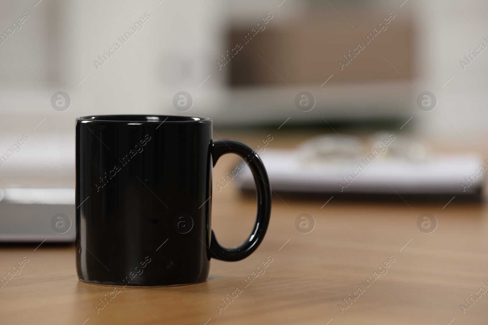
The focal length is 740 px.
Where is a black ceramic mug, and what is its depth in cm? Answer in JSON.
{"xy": [153, 199], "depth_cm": 43.4}
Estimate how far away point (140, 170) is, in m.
0.434
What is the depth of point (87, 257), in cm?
44.1
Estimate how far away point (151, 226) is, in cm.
43.4
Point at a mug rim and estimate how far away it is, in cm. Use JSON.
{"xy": [141, 118], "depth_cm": 49.2}
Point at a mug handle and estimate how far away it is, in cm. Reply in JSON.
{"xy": [260, 199], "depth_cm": 46.8}
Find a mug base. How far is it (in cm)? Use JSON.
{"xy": [135, 285], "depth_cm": 43.5}
